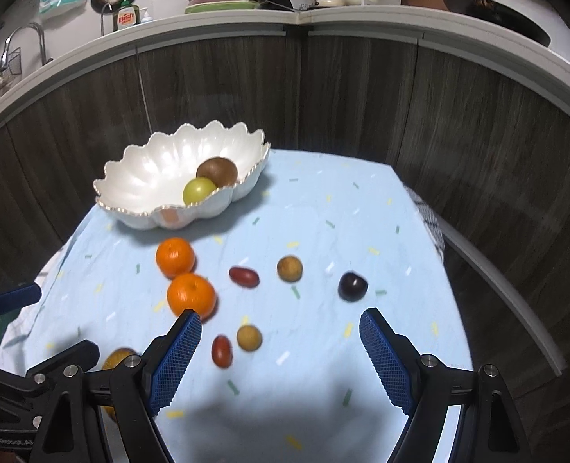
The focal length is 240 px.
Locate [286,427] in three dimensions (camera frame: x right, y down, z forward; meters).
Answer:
(0.002, 0.150, 0.140)

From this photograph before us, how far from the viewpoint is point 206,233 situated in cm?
30.1

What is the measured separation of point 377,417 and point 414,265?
179 mm

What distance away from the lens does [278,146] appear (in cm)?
75.3

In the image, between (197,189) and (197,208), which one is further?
(197,189)

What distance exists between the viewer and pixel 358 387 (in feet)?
0.535

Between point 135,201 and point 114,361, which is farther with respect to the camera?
point 135,201

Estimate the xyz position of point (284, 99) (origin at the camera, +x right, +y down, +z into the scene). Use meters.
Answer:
(0.001, -0.400, 0.653)

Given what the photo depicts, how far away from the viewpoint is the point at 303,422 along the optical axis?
14.3cm

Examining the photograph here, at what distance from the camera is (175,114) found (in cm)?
52.3

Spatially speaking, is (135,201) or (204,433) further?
(135,201)

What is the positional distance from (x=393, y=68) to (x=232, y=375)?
21.52 inches

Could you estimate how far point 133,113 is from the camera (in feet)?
1.496

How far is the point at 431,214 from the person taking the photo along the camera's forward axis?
33.7 cm

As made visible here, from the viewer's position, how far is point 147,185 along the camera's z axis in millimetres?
376

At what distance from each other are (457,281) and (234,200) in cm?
45.6

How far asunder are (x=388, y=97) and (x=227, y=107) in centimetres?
41.2

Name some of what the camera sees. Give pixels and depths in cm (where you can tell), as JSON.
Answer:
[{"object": "red date", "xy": [221, 350], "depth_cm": 17.9}, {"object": "soap bottle", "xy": [125, 14]}, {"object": "white scalloped bowl", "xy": [147, 180], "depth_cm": 38.4}, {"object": "tan fruit", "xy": [249, 337], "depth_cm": 18.6}, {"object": "dark plum", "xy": [353, 285], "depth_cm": 22.0}]
